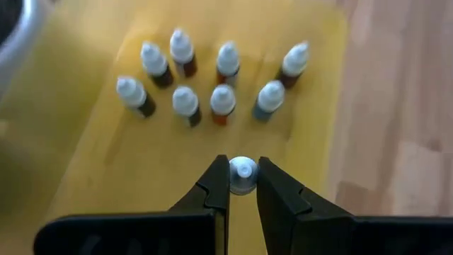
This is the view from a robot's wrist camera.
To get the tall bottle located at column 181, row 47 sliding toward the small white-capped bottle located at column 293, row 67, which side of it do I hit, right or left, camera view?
left
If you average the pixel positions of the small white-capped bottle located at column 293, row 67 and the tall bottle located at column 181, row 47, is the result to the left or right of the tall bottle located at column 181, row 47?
right
